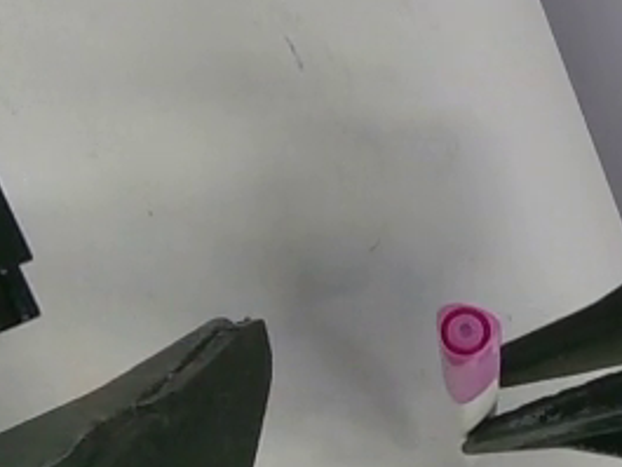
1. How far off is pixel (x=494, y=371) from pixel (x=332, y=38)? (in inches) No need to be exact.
approximately 7 inches
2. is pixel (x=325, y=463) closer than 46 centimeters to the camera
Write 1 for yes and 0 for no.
1
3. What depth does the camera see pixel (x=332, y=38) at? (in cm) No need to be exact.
approximately 33 centimeters
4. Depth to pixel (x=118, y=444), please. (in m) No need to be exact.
approximately 0.10 meters
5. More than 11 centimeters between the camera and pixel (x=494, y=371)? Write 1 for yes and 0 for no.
1
